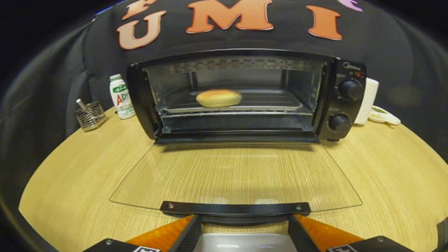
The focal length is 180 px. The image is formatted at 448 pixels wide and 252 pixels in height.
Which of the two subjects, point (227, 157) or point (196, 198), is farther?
point (227, 157)

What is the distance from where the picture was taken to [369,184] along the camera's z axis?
0.171 metres

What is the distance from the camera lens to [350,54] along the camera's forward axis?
0.630 meters

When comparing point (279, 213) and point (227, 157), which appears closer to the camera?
point (279, 213)

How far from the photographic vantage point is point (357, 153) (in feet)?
0.806

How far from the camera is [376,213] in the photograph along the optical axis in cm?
12.2

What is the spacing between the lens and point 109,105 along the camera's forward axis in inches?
40.18

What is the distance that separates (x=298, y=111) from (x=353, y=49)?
29.59 inches

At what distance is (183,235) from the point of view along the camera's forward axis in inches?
3.78

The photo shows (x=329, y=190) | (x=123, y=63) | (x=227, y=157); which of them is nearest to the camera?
(x=329, y=190)

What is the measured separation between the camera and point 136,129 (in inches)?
17.40

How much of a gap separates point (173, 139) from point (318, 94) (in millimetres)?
250

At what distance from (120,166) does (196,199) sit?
18.0 cm

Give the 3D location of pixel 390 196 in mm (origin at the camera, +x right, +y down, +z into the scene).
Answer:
(231, 98, 139)

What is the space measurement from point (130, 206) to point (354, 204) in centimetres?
28.7

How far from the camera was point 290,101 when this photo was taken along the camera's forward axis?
0.302 metres

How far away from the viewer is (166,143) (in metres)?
0.291

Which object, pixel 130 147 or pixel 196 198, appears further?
pixel 130 147

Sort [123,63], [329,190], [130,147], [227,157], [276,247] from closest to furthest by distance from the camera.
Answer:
1. [276,247]
2. [329,190]
3. [227,157]
4. [130,147]
5. [123,63]

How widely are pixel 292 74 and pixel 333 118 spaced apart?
174mm

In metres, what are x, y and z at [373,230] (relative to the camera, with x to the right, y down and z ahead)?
(0.162, 0.121, 0.102)

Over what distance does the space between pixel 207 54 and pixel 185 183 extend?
0.205 meters

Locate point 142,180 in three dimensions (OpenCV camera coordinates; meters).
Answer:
(-0.126, 0.087, 0.232)
